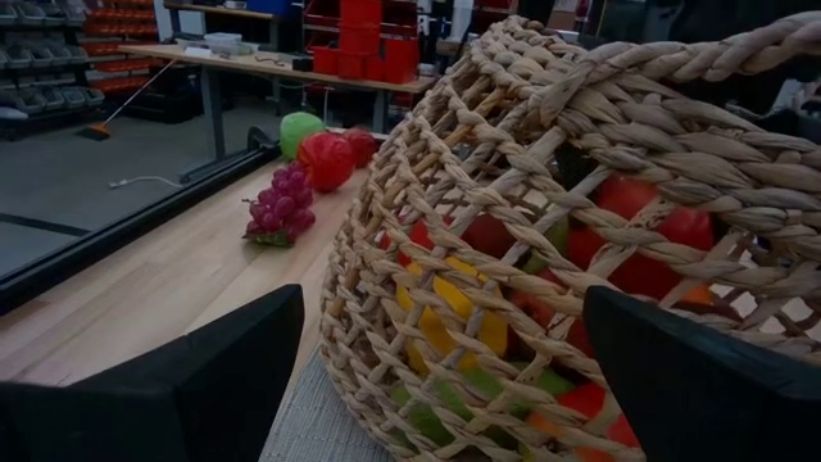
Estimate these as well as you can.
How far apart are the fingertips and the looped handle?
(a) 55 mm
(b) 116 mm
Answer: (b)
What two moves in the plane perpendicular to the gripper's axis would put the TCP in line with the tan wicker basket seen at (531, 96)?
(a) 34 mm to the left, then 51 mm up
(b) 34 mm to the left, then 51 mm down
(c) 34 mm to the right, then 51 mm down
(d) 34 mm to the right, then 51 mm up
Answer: (d)
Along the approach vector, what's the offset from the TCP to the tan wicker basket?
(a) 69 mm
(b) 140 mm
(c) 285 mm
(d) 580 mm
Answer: (a)
